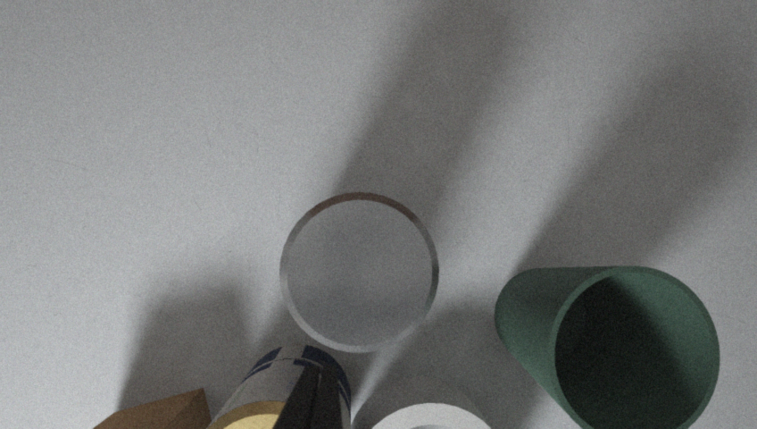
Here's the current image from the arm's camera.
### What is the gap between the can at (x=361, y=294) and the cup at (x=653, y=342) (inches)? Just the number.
2

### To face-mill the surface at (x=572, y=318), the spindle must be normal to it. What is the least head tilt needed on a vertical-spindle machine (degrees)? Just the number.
0

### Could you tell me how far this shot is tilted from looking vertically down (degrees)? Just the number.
5

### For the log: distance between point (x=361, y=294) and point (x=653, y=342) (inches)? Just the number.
7

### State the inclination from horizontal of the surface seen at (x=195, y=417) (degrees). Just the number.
90

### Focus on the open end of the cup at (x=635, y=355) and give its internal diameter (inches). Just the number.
3

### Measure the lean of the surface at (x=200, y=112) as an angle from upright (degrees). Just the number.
90

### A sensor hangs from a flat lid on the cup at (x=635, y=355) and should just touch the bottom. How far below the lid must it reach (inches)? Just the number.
4

